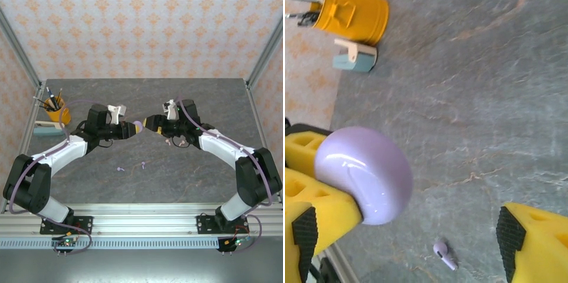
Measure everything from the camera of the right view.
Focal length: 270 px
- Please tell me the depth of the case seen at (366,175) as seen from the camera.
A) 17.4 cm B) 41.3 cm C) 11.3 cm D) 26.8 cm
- C)
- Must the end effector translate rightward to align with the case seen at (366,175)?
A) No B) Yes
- A)
